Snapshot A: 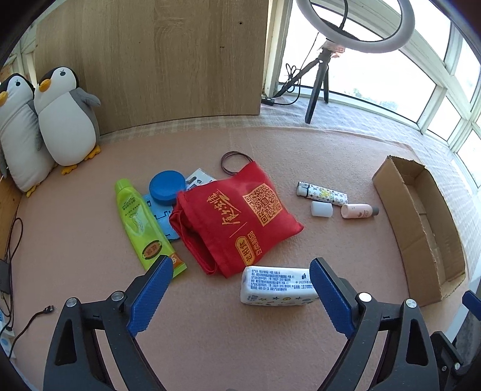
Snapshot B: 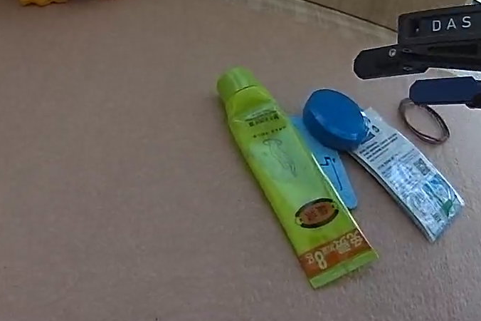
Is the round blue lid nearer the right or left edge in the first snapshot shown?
Left
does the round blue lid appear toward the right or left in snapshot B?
Right
